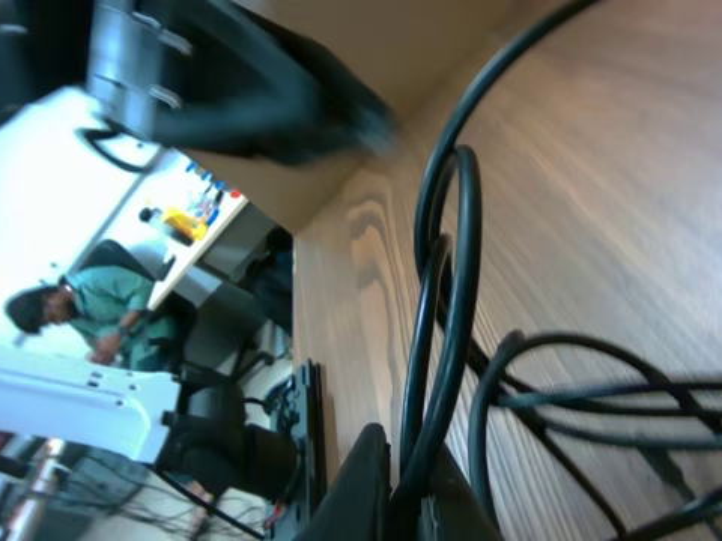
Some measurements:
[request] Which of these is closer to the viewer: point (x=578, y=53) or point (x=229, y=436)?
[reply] point (x=229, y=436)
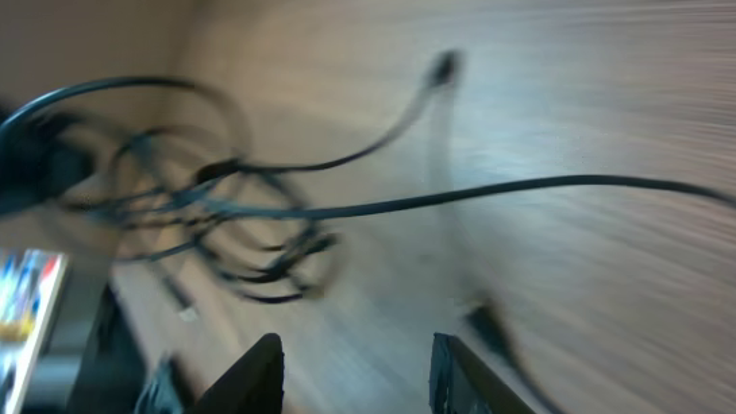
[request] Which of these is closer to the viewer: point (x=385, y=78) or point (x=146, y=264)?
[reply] point (x=385, y=78)
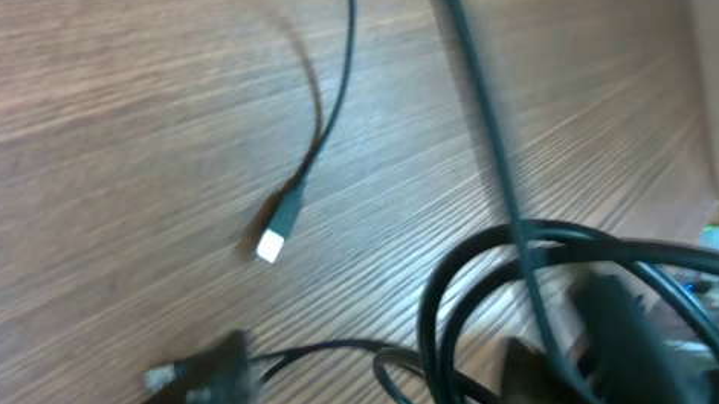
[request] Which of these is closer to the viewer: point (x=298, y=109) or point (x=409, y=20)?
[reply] point (x=298, y=109)
